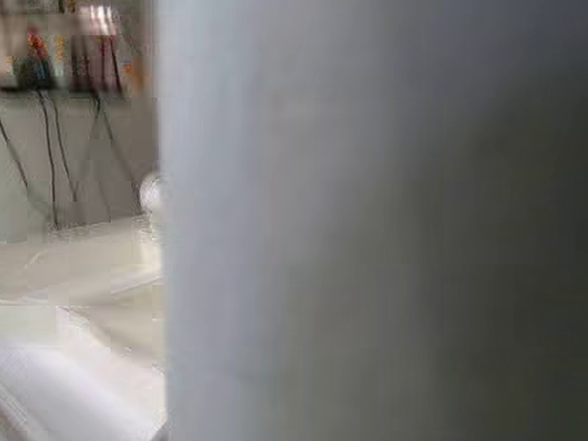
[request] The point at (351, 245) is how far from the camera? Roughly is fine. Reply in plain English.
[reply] Roughly 64 mm.
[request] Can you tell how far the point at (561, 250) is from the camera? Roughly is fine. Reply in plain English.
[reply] I'd say 60 mm.
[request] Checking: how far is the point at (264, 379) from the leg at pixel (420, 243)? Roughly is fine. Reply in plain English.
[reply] It's about 28 mm.
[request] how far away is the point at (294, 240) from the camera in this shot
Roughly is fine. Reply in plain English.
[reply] Around 66 mm.
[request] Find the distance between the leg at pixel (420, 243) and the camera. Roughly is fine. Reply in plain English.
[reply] 62 mm or so.
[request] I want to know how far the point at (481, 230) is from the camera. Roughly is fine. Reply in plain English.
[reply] Roughly 61 mm from the viewpoint.
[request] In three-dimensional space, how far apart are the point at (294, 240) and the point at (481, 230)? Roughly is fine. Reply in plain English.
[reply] About 22 mm, straight-line.
